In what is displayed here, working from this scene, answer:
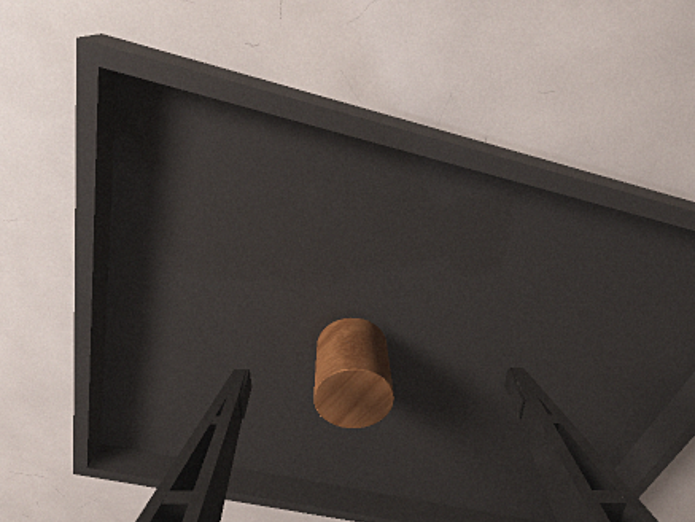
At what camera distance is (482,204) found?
0.197 m

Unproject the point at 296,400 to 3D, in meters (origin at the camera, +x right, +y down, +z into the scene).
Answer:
(-0.026, 0.071, 0.247)

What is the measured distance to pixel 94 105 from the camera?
0.529ft

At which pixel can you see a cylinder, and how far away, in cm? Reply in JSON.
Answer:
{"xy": [352, 374], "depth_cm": 19.3}

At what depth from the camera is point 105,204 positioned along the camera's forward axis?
0.189 meters

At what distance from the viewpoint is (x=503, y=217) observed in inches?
7.89

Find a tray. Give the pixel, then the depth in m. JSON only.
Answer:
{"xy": [411, 257], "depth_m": 0.208}

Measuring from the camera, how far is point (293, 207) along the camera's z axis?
0.197 meters

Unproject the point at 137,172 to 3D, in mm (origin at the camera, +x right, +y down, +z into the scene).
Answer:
(-82, -35, 188)

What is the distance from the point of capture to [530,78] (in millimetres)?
178

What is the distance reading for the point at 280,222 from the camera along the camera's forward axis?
0.655 feet

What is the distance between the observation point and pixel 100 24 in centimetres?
16.7
